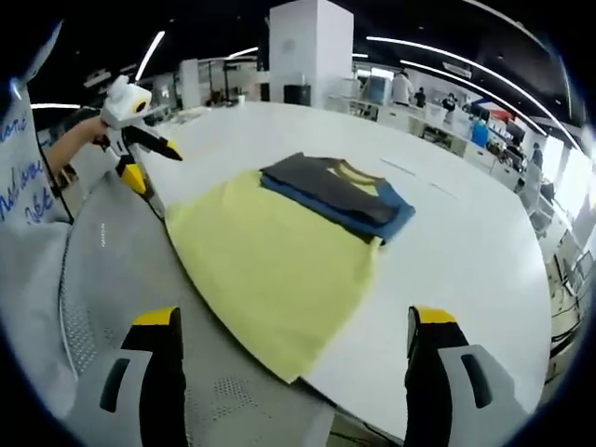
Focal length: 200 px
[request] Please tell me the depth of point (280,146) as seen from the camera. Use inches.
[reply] It's about 23.8in away.
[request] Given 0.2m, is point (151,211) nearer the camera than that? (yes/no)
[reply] no
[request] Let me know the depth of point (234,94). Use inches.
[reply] It's about 199.6in away.
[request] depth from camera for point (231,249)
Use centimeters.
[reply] I'd say 28.2cm.
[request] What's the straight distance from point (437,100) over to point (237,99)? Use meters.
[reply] Around 5.477m, point to point.
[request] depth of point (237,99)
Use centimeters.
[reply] Looks like 144.7cm.
